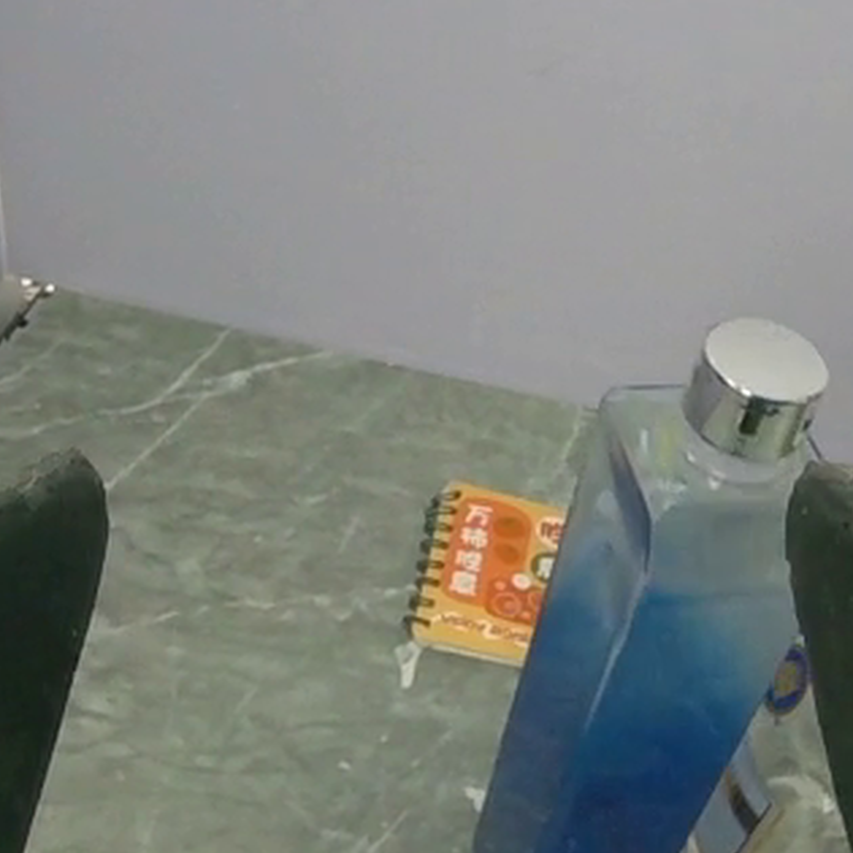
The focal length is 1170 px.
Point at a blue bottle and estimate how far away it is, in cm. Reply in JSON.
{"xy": [664, 632], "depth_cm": 32.7}
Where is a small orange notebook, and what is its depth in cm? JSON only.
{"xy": [488, 548], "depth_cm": 62.8}
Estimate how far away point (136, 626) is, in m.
0.570
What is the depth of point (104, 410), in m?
0.674
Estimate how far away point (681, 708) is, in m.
0.353
